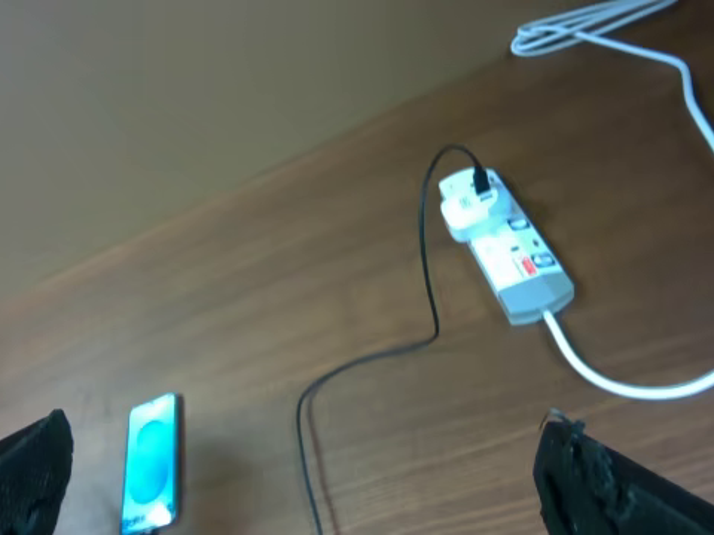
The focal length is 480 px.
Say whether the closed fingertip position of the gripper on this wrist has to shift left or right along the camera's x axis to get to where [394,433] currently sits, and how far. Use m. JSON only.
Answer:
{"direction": "right", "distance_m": 0.045}

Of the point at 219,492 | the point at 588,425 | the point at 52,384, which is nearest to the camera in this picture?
the point at 588,425

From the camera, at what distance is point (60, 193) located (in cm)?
70.8

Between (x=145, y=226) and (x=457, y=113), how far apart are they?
53.6 centimetres

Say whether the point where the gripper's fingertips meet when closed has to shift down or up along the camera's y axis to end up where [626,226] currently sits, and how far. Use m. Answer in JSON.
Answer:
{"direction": "up", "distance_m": 0.076}

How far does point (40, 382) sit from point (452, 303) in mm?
591

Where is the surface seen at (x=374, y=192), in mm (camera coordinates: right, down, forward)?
(21, -103, 665)

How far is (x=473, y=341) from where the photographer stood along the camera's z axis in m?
0.49

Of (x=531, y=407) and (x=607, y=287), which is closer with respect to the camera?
(x=531, y=407)

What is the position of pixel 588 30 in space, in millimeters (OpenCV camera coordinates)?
(318, -329, 700)

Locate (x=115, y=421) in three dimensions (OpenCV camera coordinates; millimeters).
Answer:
(-302, 193, 572)

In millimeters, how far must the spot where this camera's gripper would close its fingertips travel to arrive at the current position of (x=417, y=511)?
371

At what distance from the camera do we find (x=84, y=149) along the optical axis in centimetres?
66.9

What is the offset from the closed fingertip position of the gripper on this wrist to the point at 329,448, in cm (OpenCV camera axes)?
(-1.7, 14.2, 37.8)

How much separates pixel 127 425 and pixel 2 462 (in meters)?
0.57

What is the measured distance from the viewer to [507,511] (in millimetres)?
398

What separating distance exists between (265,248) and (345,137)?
0.23m

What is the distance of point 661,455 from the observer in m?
0.39

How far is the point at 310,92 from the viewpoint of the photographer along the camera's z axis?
704 mm

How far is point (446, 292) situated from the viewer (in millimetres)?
535

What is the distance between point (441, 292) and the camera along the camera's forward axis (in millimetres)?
537

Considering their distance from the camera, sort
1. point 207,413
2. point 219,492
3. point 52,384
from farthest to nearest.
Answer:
1. point 52,384
2. point 207,413
3. point 219,492

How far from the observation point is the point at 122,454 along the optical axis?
0.54 m

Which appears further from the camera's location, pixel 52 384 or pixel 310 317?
pixel 52 384

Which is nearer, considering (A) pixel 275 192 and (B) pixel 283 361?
(B) pixel 283 361

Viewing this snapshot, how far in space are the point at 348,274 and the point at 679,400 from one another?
1.108 ft

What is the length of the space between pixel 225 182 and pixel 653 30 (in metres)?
0.64
